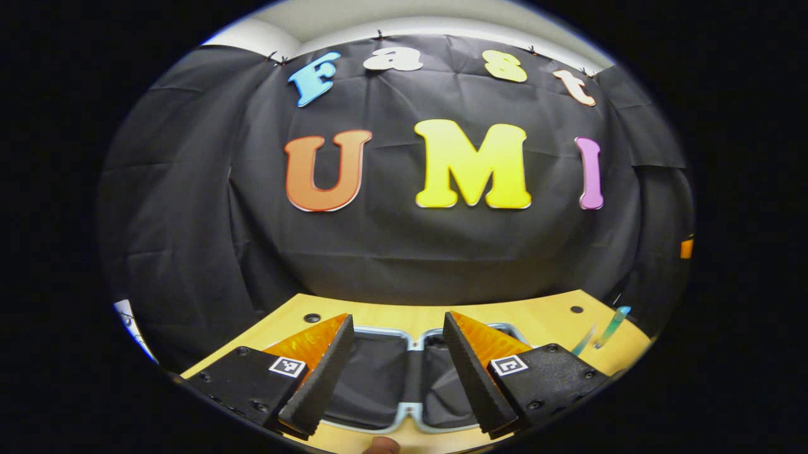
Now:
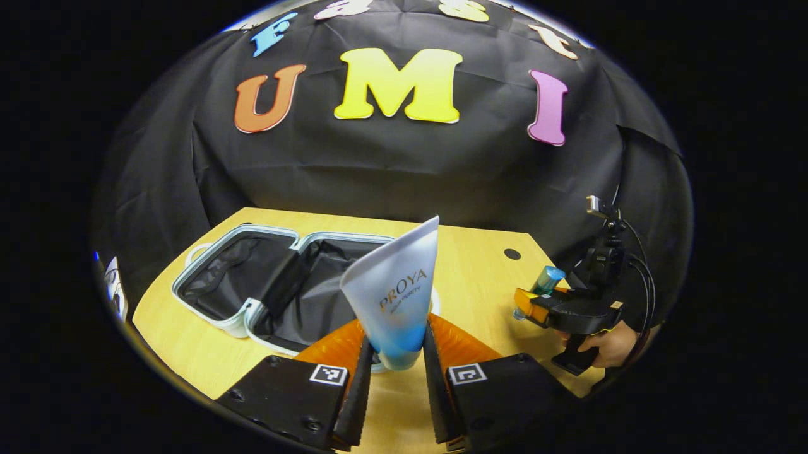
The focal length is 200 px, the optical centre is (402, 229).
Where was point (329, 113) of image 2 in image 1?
[409, 199]
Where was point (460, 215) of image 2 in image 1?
[528, 289]
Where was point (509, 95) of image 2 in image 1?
[563, 170]
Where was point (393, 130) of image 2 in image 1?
[476, 219]
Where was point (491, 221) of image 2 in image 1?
[554, 289]
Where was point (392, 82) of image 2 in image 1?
[473, 166]
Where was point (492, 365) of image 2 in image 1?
on the gripper
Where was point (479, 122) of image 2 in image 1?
[546, 202]
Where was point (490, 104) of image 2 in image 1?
[551, 182]
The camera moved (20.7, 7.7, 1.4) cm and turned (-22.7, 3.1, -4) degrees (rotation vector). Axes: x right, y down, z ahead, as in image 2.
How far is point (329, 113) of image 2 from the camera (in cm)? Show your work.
Match in image 1: (409, 199)
Lens distortion: too large to triangulate
Depth by eye ≈ 43.6 cm
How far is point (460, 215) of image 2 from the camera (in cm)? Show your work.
Match in image 1: (528, 289)
Lens distortion: too large to triangulate
Depth by eye ≈ 59.3 cm
